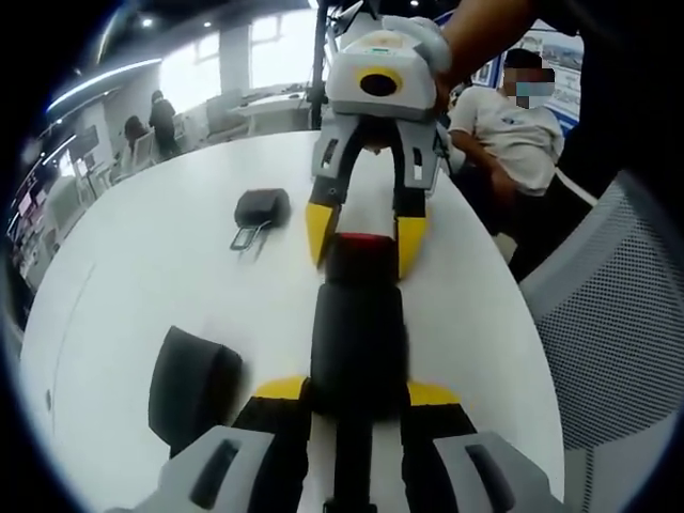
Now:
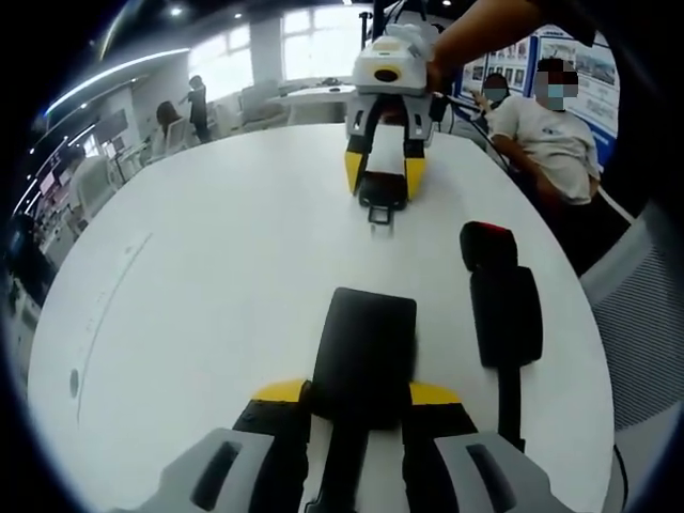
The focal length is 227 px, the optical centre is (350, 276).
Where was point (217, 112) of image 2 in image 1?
[185, 124]
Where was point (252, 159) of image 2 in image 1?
[179, 181]
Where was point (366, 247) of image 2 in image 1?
[228, 269]
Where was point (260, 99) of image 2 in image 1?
[223, 110]
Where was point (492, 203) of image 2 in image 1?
hidden
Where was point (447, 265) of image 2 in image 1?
[308, 283]
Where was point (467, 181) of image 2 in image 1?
[383, 178]
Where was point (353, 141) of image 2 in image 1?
moved
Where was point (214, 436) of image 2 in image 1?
on the gripper
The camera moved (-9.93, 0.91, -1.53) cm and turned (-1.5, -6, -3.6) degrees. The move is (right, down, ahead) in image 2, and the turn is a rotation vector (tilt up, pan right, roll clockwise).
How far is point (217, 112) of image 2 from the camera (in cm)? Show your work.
Same point in image 1: (185, 124)
Lens distortion: too large to triangulate
Depth ≈ 256.0 cm
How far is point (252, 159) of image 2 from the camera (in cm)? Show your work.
Same point in image 1: (179, 181)
Lens distortion: too large to triangulate
Depth ≈ 36.0 cm
